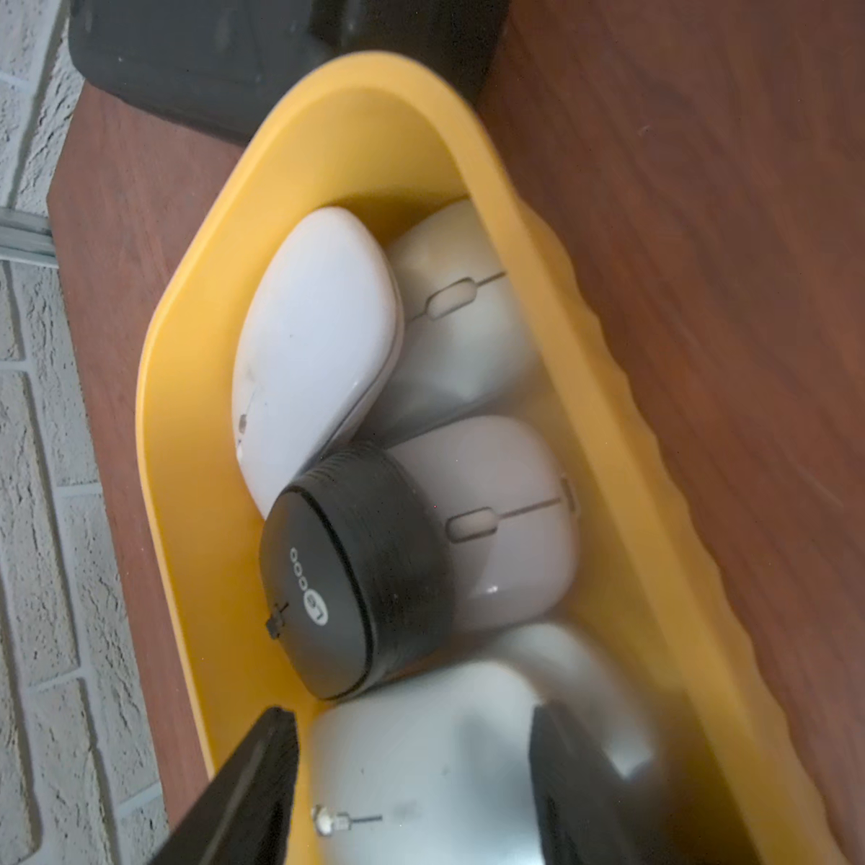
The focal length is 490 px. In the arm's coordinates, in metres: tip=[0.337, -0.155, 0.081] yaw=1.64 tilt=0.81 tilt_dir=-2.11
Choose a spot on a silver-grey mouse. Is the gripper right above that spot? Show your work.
Silver-grey mouse: at (425, 763)
Where the gripper would land: (525, 642)
Offset right in the picture ≈ -0.013 m
Offset up in the picture ≈ -0.022 m
Picture right, in the arm's axes = (cos(yaw), sin(yaw)) = (cos(1.64), sin(1.64)) = (-0.069, 0.998)
Picture up, in the arm's axes = (-sin(yaw), cos(yaw)) = (-0.998, -0.069)
Move = offset right * picture right + offset up * picture up = -0.013 * (-0.069, 0.998) + (-0.022) * (-0.998, -0.069) = (0.023, -0.011) m
New position = tip + move = (0.337, -0.155) + (0.023, -0.011) = (0.360, -0.166) m
Distance to move = sqrt(0.023^2 + (-0.011)^2) = 0.025 m
Lined up (within 0.02 m)? 0.025 >= 0.02, so no
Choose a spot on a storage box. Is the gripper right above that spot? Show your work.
Storage box: at (184, 315)
Where the gripper would land: (525, 642)
Offset right in the picture ≈ -0.105 m
Offset up in the picture ≈ 0.088 m
Picture right, in the arm's axes = (cos(yaw), sin(yaw)) = (cos(1.64), sin(1.64)) = (-0.069, 0.998)
Picture up, in the arm's axes = (-sin(yaw), cos(yaw)) = (-0.998, -0.069)
Move = offset right * picture right + offset up * picture up = -0.105 * (-0.069, 0.998) + 0.088 * (-0.998, -0.069) = (-0.081, -0.111) m
New position = tip + move = (0.337, -0.155) + (-0.081, -0.111) = (0.256, -0.266) m
Distance to move = sqrt((-0.081)^2 + (-0.111)^2) = 0.137 m
Lined up (within 0.02 m)? 0.137 >= 0.02, so no
